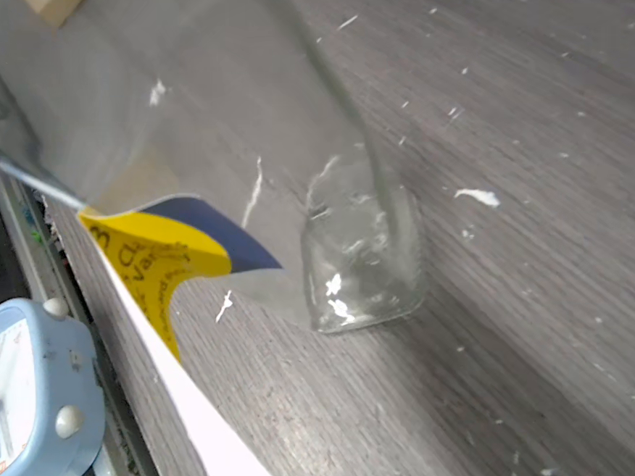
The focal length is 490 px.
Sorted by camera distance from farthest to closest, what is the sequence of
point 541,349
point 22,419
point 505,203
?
point 22,419 → point 505,203 → point 541,349

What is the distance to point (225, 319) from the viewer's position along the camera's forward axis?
221 mm

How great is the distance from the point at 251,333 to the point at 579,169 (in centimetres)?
13.8

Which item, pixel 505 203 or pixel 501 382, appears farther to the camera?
pixel 505 203

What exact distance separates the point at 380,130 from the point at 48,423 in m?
0.188

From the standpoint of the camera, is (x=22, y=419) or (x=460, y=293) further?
(x=22, y=419)

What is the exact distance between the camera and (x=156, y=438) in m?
0.217

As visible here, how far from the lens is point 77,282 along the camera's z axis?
11.38 inches

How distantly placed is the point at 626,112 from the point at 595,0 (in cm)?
4.6

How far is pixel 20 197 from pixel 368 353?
0.287 metres

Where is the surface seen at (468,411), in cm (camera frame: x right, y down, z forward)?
(5.0, 5.5, 16.2)

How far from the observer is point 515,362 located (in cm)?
16.1

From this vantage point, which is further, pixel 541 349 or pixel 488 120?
pixel 488 120

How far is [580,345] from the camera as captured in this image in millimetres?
154

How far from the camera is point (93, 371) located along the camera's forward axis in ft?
0.822

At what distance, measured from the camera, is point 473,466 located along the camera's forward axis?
0.155 meters

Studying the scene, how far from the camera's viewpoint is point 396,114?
215 millimetres

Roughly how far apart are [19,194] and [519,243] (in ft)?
1.088

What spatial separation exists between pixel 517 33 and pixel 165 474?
22.7cm

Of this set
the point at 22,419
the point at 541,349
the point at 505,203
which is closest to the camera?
the point at 541,349

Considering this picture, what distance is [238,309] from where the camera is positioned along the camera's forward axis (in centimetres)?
22.0

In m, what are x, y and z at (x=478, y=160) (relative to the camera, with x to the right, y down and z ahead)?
(0.060, -0.027, 0.191)

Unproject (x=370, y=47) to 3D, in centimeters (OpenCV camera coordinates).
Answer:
(2.3, -8.1, 23.4)
